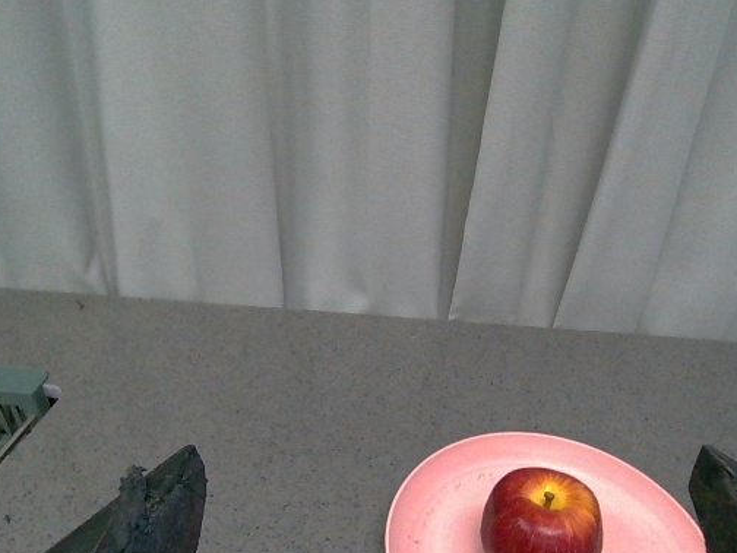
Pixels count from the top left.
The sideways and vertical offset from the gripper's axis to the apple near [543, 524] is 8.5 centimetres right and 19.9 centimetres down.
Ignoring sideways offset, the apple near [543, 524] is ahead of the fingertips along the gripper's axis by 17.8 centimetres.
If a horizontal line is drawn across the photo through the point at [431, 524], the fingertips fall above it.
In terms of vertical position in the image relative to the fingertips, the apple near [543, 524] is further down.
